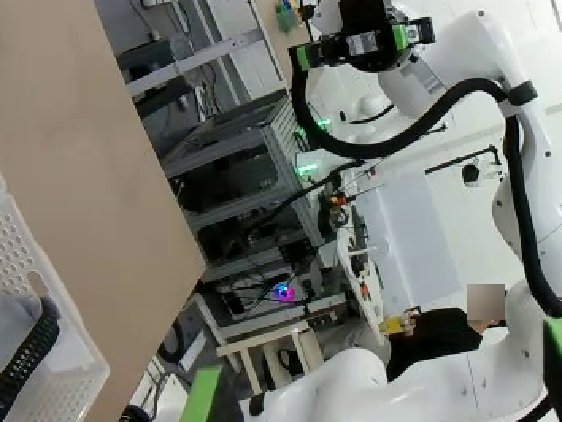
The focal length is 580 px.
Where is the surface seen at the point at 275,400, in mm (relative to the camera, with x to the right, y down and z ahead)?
(-15, 293, 865)

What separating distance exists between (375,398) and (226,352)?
7.247 feet

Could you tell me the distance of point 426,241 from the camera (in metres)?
2.60

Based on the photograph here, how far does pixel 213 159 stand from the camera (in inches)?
105.40

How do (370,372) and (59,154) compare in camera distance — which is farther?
(370,372)

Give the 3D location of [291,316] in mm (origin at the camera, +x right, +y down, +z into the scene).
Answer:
(46, 550, 2984)

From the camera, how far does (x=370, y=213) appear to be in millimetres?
2681

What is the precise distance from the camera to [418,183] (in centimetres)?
252.5

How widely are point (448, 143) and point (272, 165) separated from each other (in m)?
1.72

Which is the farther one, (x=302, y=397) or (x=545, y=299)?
(x=302, y=397)

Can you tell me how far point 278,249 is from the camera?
2.92 meters

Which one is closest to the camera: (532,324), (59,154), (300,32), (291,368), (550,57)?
(532,324)

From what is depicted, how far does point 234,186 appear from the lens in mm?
2894

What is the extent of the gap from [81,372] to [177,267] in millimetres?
385

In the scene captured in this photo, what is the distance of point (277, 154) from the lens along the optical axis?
2559mm

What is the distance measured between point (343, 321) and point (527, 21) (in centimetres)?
252.6

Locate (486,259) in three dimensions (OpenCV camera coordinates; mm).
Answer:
(1555, 379, 4191)

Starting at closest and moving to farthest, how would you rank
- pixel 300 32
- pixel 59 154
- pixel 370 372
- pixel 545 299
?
1. pixel 545 299
2. pixel 59 154
3. pixel 370 372
4. pixel 300 32

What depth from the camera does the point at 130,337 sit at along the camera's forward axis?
767mm

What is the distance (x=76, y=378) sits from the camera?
1.871 ft

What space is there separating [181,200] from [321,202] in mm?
743

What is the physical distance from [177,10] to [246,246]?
5.657 ft
